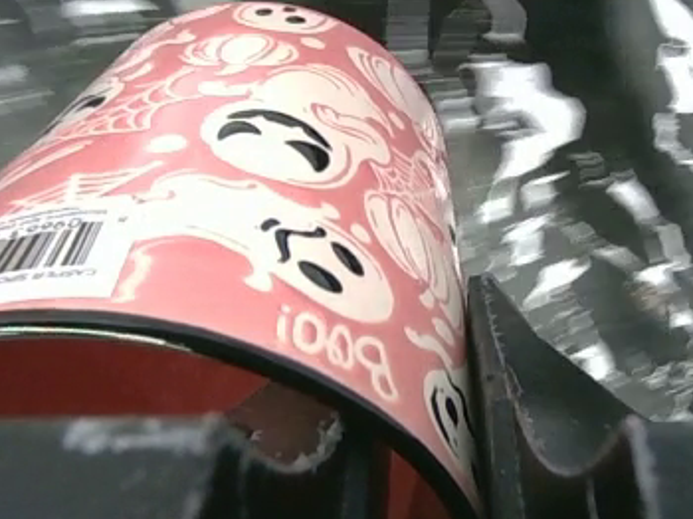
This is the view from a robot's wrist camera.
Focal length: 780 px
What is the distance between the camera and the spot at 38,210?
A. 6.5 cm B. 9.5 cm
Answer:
B. 9.5 cm
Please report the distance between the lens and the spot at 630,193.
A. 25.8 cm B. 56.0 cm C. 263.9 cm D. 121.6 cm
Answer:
A. 25.8 cm
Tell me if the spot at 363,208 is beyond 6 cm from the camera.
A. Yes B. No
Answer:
A. Yes
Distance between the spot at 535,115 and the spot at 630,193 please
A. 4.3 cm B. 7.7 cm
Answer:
A. 4.3 cm
